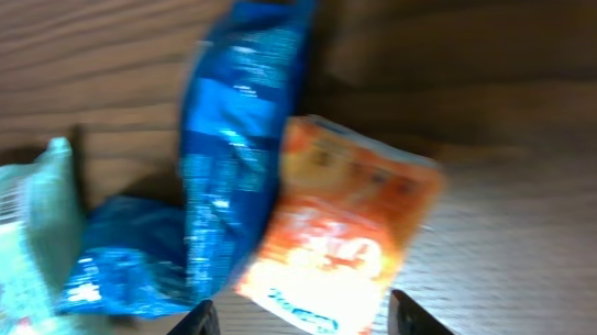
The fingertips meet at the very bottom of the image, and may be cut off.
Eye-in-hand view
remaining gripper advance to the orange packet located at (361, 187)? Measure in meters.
0.026 m.

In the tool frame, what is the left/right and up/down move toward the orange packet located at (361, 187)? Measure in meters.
Right 0.020 m, up 0.030 m.

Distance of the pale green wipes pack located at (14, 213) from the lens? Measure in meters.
0.161 m.

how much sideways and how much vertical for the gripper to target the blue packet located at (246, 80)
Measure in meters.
Left 0.015 m, up 0.058 m.

